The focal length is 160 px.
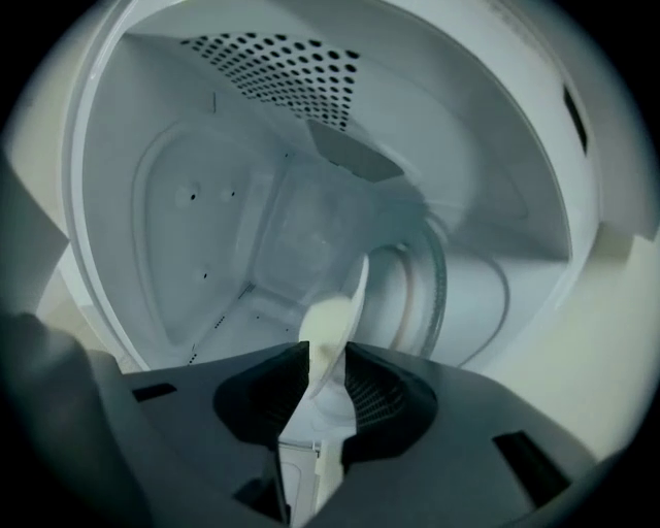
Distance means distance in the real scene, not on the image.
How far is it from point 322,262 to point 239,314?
19.3 centimetres

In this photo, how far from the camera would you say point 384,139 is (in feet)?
0.197

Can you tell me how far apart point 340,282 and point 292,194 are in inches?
7.40

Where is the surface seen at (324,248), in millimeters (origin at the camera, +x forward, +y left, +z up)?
(297, 11, 30)

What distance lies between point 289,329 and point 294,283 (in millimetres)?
99

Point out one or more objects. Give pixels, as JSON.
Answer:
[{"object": "plate", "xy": [356, 294]}, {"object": "food", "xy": [322, 328]}, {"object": "glass turntable", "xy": [438, 299]}]

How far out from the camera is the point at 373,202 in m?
0.248

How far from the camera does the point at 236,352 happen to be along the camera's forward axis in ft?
0.693

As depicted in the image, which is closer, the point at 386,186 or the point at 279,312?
the point at 386,186

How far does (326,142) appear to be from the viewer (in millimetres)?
108

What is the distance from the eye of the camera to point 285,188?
255 millimetres

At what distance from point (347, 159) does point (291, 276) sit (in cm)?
25.6

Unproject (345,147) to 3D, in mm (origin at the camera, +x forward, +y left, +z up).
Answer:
(99, -12, 85)

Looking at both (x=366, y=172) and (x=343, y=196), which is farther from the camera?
(x=343, y=196)

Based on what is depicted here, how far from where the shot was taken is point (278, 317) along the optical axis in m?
0.317

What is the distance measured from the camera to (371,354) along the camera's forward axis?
0.079m

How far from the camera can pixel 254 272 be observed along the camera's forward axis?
31.6 cm

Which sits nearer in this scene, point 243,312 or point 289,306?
point 243,312
